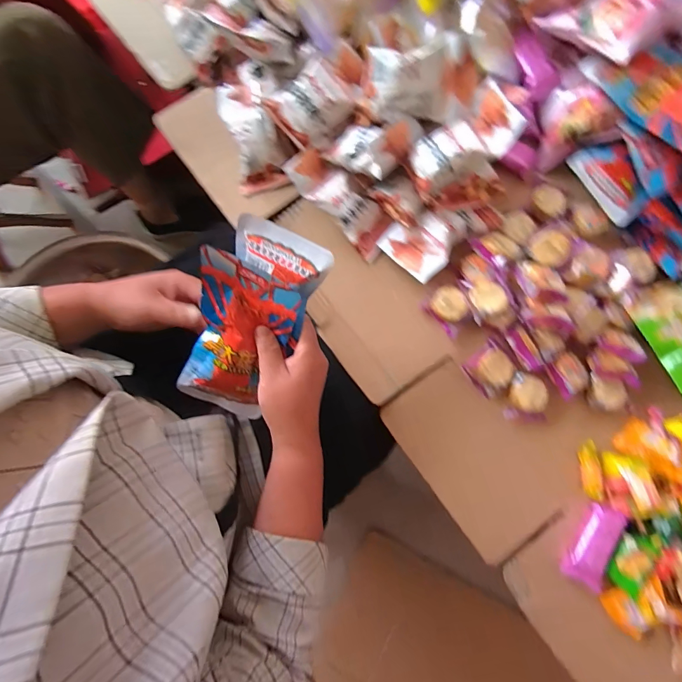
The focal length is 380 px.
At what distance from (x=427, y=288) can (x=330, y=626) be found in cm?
83.3

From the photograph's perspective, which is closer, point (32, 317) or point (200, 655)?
point (200, 655)

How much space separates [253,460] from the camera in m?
0.45

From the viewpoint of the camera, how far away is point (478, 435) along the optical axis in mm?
527

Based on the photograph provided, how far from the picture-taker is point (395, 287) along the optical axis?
1.612ft

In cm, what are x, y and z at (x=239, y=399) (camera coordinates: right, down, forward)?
(-11.7, 6.7, 43.6)

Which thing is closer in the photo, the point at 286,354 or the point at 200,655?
the point at 200,655

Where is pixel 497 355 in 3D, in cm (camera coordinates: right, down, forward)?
(18.8, 1.8, 45.6)

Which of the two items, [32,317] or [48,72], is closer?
[32,317]

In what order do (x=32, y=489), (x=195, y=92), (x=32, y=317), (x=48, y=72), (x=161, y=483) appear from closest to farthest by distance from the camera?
(x=32, y=489)
(x=161, y=483)
(x=32, y=317)
(x=195, y=92)
(x=48, y=72)

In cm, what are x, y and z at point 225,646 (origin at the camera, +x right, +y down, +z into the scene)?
(-9.5, 25.1, 31.3)

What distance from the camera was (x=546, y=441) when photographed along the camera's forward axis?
0.49 meters

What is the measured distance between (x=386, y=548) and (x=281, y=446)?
0.70 metres

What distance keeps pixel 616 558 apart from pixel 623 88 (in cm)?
52.8

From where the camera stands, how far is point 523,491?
1.573 feet

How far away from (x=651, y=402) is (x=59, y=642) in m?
0.58

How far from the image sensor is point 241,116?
1.581ft

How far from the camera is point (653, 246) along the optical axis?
47.7 cm

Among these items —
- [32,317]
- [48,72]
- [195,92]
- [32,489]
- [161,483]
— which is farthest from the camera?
[48,72]

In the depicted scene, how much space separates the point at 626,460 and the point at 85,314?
2.052 feet

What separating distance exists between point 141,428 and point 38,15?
677 millimetres

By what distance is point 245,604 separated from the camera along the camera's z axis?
343 millimetres

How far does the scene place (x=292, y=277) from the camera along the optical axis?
35.1 centimetres
